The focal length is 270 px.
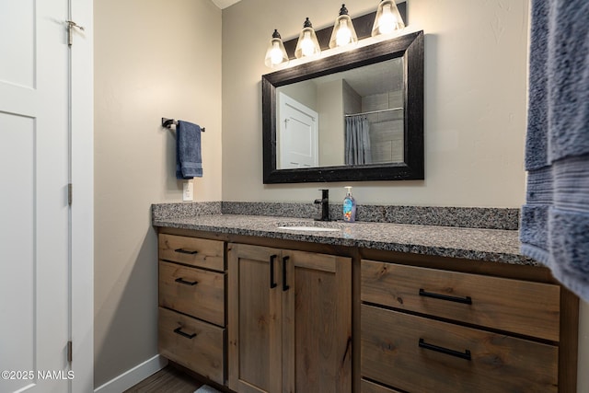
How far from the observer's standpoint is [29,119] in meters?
1.13

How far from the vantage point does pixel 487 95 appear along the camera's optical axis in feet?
3.91

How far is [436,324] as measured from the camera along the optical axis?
2.70ft

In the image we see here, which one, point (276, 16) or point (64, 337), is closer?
point (64, 337)

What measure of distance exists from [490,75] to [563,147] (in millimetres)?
1136

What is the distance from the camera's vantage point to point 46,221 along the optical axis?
118cm

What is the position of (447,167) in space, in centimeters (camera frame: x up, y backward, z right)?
(14, -128, 73)

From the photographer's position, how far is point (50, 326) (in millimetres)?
1196

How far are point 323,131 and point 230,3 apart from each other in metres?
1.25

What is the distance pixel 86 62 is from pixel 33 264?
0.95 meters

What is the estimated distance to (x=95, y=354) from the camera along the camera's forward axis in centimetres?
133

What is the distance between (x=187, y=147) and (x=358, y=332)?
4.52 ft

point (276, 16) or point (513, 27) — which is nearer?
point (513, 27)

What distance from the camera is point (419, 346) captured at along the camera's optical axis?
85 centimetres

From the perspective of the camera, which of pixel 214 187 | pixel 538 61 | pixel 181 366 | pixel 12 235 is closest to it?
pixel 538 61

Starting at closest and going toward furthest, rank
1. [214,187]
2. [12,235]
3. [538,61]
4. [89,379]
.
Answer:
[538,61], [12,235], [89,379], [214,187]

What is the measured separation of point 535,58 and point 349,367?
1.02 meters

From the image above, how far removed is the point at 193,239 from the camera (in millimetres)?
1404

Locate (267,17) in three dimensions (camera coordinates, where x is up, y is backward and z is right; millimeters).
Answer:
(1199, -1814, -182)

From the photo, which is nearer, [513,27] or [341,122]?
[513,27]

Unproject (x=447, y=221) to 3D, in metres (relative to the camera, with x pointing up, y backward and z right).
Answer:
(-0.12, -1.27, 0.72)

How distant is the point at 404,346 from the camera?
87cm

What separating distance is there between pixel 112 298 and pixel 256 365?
0.83m
